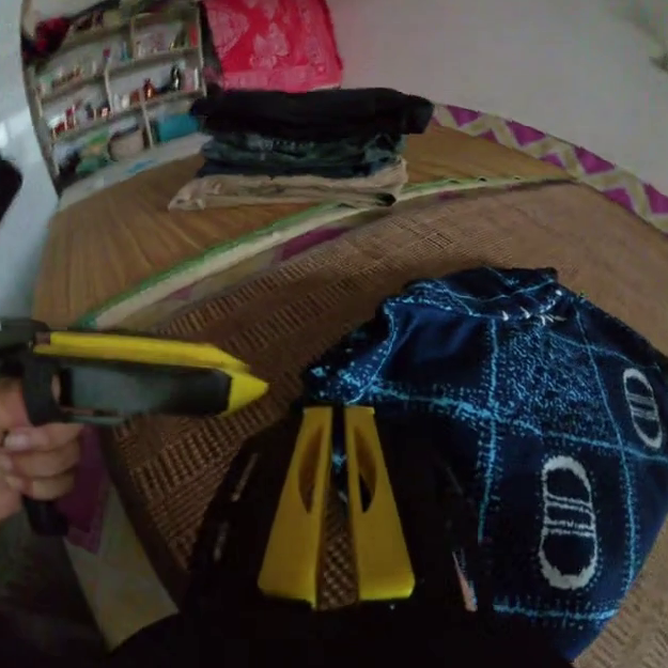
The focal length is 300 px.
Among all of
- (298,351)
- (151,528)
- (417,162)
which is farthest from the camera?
(417,162)

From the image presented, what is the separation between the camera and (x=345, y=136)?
1.802 feet

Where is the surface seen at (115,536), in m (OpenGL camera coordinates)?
(-0.216, -0.178, -0.203)

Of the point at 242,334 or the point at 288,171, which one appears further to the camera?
the point at 288,171

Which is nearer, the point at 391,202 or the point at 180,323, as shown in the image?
the point at 180,323

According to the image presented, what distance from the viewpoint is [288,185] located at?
63.5 centimetres

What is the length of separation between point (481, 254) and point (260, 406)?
1.495 feet

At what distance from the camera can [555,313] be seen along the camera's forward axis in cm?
36.7

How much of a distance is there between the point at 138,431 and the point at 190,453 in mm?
73

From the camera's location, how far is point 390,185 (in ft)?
2.082

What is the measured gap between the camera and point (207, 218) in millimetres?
639

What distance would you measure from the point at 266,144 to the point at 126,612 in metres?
0.785

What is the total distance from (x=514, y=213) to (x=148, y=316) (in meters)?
0.859

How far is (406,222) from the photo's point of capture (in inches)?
22.79

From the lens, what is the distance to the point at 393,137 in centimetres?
54.3

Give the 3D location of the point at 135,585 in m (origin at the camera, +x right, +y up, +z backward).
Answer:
(-0.187, -0.210, -0.174)

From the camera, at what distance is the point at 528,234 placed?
61.4 centimetres

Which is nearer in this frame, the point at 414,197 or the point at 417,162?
the point at 414,197

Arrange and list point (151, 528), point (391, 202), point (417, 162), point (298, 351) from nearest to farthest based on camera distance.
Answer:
point (151, 528) < point (298, 351) < point (391, 202) < point (417, 162)

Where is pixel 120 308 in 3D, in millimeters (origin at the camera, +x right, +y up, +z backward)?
(-355, 61, -445)

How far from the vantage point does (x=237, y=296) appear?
414mm

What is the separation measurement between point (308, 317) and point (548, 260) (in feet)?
1.674

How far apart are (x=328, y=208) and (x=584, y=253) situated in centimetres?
61.9
